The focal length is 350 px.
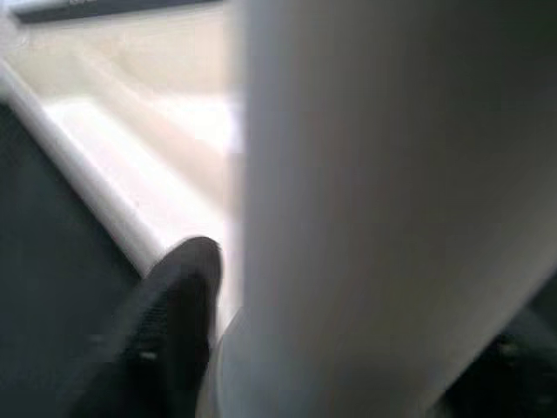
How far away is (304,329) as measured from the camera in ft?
0.199

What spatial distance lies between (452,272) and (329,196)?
2.1cm

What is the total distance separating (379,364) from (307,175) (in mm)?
37

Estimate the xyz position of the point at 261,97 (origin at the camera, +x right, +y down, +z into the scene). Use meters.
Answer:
(-0.002, -0.015, 0.050)

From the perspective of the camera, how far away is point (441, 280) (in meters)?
0.051

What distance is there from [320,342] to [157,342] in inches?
1.12

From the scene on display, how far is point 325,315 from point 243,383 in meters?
0.025

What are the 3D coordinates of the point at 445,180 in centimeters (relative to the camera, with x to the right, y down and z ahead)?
(2.0, -0.3, 4.3)

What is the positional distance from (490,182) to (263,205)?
0.104 feet

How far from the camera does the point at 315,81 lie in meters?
0.044

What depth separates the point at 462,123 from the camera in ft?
0.130

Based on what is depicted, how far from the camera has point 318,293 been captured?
0.056 m

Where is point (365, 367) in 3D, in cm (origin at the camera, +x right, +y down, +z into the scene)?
(1.5, 2.8, 6.2)

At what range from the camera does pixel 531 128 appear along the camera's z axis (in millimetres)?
39

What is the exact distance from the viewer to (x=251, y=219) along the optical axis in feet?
0.200

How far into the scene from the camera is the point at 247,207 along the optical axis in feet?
0.200

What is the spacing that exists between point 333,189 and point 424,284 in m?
0.020

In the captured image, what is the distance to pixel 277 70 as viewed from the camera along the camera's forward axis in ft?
0.152
